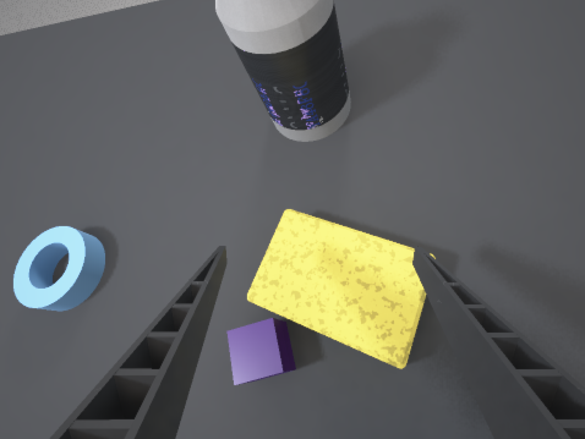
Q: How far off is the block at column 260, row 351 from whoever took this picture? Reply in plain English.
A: The estimated depth of the block at column 260, row 351 from the camera is 18.4 cm.
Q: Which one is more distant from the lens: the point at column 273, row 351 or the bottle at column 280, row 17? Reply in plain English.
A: Between the point at column 273, row 351 and the bottle at column 280, row 17, the one lying at greater depth is the point at column 273, row 351.
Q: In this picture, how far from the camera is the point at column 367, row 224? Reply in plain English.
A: Along the camera's viewing axis, the point at column 367, row 224 is 21.8 cm out.
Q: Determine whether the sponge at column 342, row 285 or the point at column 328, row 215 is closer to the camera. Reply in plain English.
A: The sponge at column 342, row 285 and the point at column 328, row 215 differ in depth, and the closer of them is the sponge at column 342, row 285.
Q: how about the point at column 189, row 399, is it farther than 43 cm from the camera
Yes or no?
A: No
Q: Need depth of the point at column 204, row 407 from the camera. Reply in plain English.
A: The z-distance from the camera to the point at column 204, row 407 is 20.8 cm.
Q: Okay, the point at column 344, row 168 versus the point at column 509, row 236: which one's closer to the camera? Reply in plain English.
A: Looking at the point at column 344, row 168 and the point at column 509, row 236, the camera sits closer to the point at column 509, row 236.
